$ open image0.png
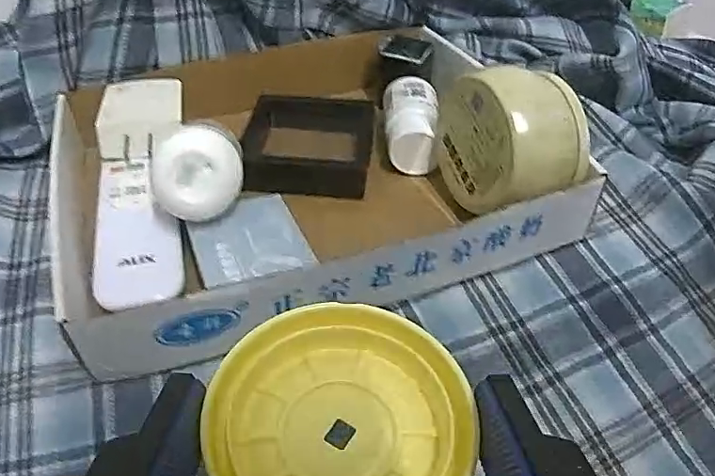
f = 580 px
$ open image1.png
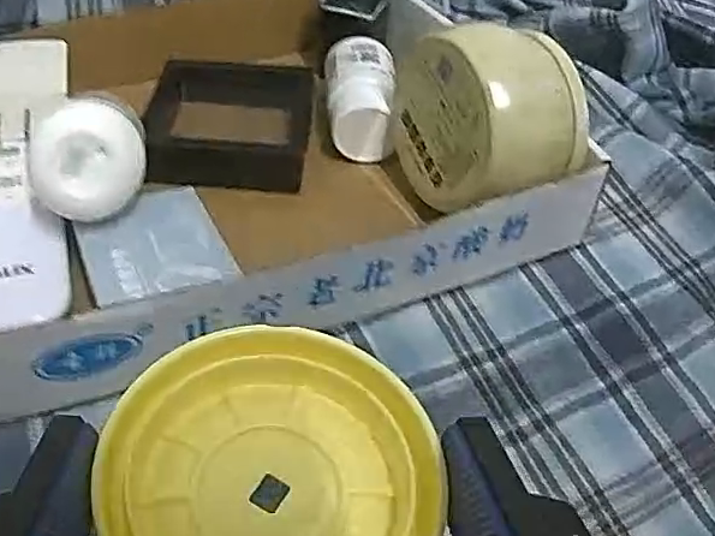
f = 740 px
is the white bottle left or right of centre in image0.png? Left.
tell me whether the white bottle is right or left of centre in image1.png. Left.
